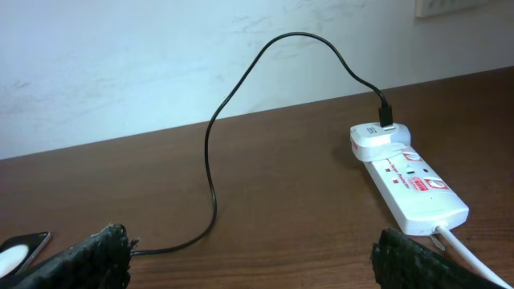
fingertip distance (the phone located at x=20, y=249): 17.1in
